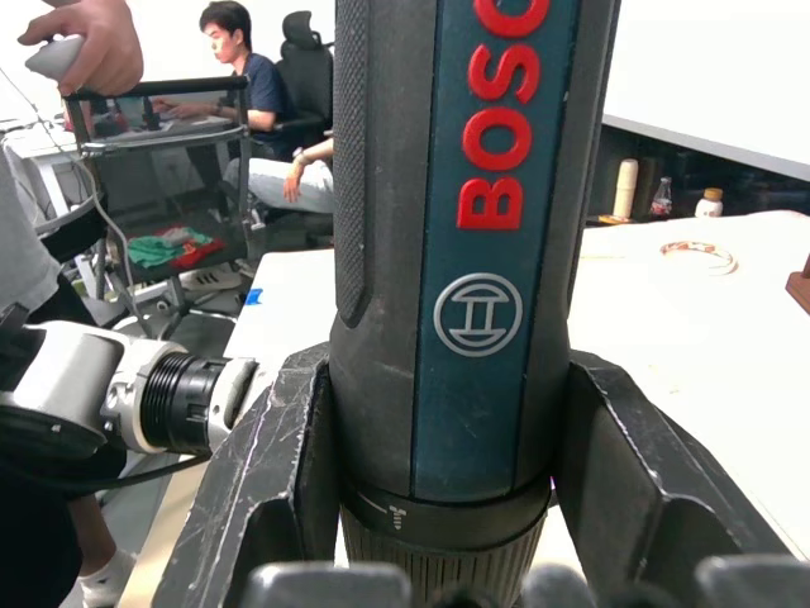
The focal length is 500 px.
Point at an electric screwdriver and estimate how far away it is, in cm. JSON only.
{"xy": [468, 101], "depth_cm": 5.8}
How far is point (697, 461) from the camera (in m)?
0.061
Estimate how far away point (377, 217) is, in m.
0.062
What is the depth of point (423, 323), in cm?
6.5
